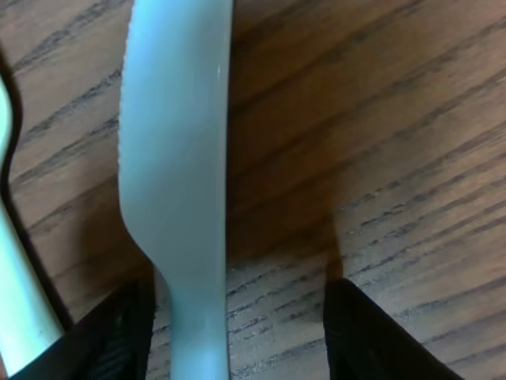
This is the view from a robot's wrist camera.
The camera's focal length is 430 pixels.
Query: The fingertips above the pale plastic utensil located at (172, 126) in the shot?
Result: No.
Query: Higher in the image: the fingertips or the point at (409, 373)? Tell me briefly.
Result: The fingertips are higher in the image.
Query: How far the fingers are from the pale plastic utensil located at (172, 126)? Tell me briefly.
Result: Measured from the fingertips, the pale plastic utensil located at (172, 126) is 4.1 cm away.
